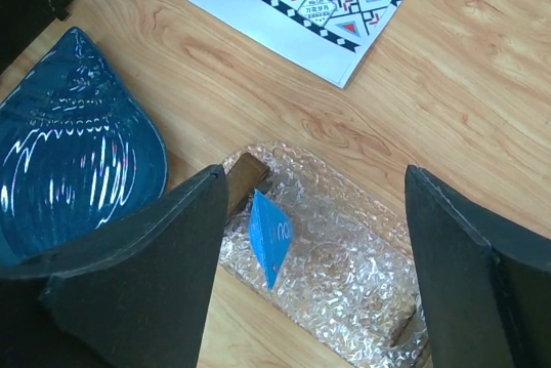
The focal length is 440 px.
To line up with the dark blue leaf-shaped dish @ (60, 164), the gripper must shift left.
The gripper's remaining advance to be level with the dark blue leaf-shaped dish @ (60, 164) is 114 mm.
